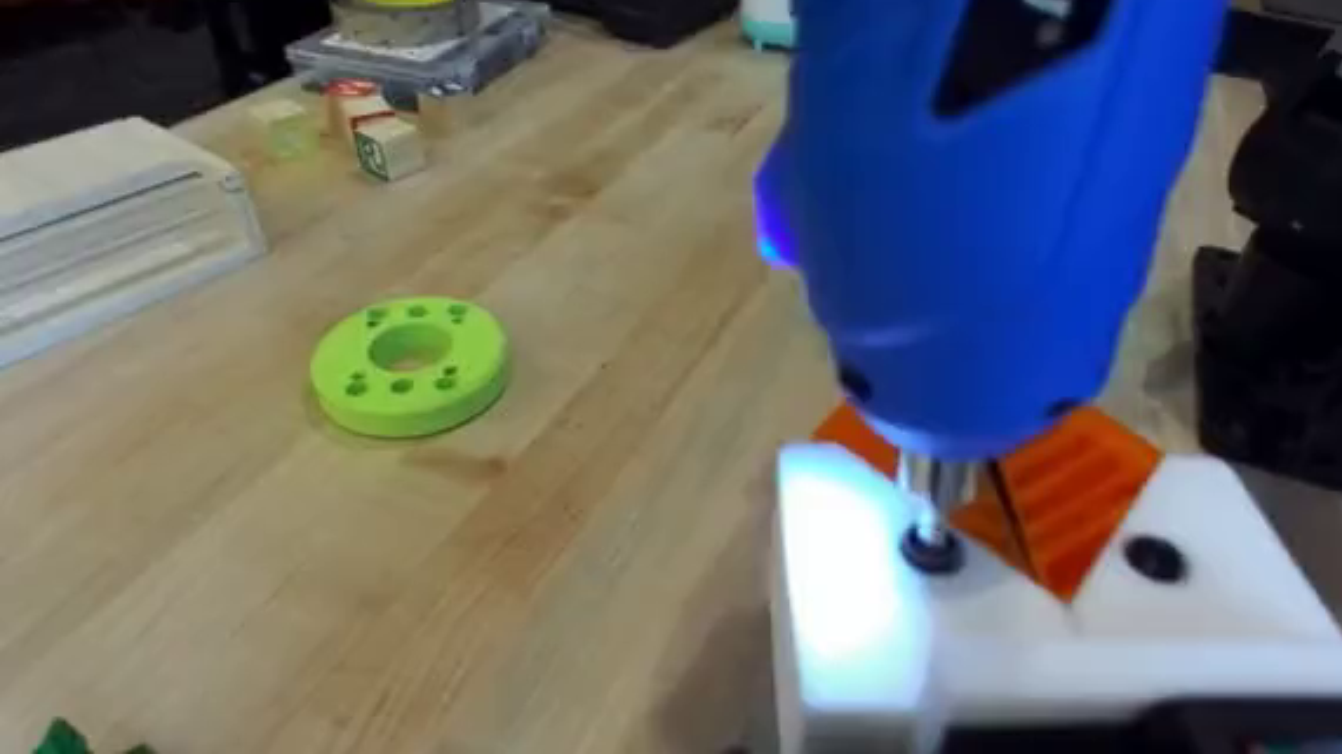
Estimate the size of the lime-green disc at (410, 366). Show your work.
True size: about 8.7 cm
Edges: (311, 366), (506, 366)
Apparent size = 506 - 311 = 195 px
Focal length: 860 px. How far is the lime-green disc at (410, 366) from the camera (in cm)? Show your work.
Distance = focal length * true size / apparent size = 860 * 8.7 / 195 = 38.4 cm
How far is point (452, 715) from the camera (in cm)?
28.7
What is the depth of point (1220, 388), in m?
0.435
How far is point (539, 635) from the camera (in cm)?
31.2
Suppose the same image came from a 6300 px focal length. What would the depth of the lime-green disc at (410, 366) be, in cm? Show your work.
Distance = focal length * true size / apparent size = 6300 * 8.7 / 195 = 281.1 cm
